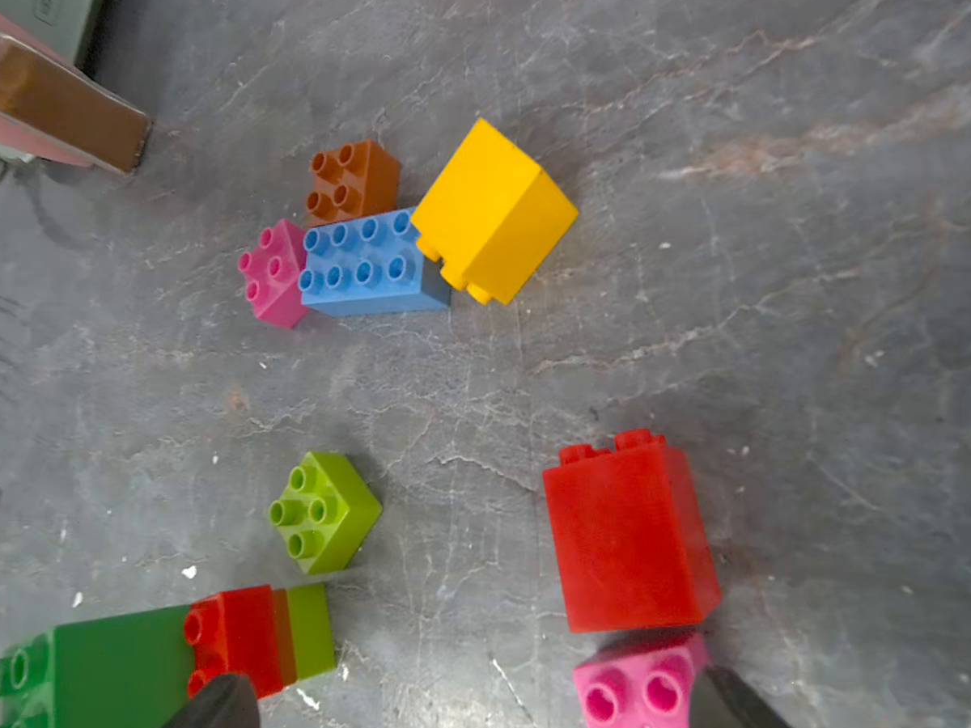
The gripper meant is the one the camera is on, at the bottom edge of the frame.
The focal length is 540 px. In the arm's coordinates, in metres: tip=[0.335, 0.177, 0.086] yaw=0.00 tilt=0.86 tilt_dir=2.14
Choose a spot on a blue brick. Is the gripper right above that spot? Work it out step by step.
Blue brick: at (366, 271)
Spot straight below the gripper: (613, 631)
Gap right in the picture ≈ -0.083 m
Gap up in the picture ≈ 0.116 m
Picture right, in the arm's axes = (cos(yaw), sin(yaw)) = (cos(0.00), sin(0.00)) = (1.000, 0.000)
Picture up, in the arm's axes = (-sin(yaw), cos(yaw)) = (0.000, 1.000)
Move = gap right * picture right + gap up * picture up = -0.083 * (1.000, 0.000) + 0.116 * (0.000, 1.000) = (-0.083, 0.116) m
Target = tip + move = (0.335, 0.177) + (-0.083, 0.116) = (0.252, 0.293) m
Length of the move = sqrt((-0.083)^2 + 0.116^2) = 0.143 m
Lined up (within 0.02 m)? 0.143 >= 0.02, so no
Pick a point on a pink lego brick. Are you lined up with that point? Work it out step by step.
Pink lego brick: at (635, 685)
Spot straight below the gripper: (613, 631)
Gap right in the picture ≈ 0.010 m
Gap up in the picture ≈ -0.009 m
Picture right, in the arm's axes = (cos(yaw), sin(yaw)) = (cos(0.00), sin(0.00)) = (1.000, 0.000)
Picture up, in the arm's axes = (-sin(yaw), cos(yaw)) = (0.000, 1.000)
Move = gap right * picture right + gap up * picture up = 0.010 * (1.000, 0.000) + (-0.009) * (0.000, 1.000) = (0.010, -0.009) m
Target = tip + move = (0.335, 0.177) + (0.010, -0.009) = (0.345, 0.168) m
Length of the move = sqrt(0.010^2 + (-0.009)^2) = 0.013 m
Lined up (within 0.02 m)? 0.013 < 0.02, so yes
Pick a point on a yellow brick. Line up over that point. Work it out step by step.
Yellow brick: at (495, 213)
Spot straight below the gripper: (613, 631)
Gap right in the picture ≈ -0.020 m
Gap up in the picture ≈ 0.114 m
Picture right, in the arm's axes = (cos(yaw), sin(yaw)) = (cos(0.00), sin(0.00)) = (1.000, 0.000)
Picture up, in the arm's axes = (-sin(yaw), cos(yaw)) = (0.000, 1.000)
Move = gap right * picture right + gap up * picture up = -0.020 * (1.000, 0.000) + 0.114 * (0.000, 1.000) = (-0.020, 0.114) m
Target = tip + move = (0.335, 0.177) + (-0.020, 0.114) = (0.315, 0.291) m
Length of the move = sqrt((-0.020)^2 + 0.114^2) = 0.116 m
Lined up to begin with (within 0.02 m)? 0.116 >= 0.02, so no
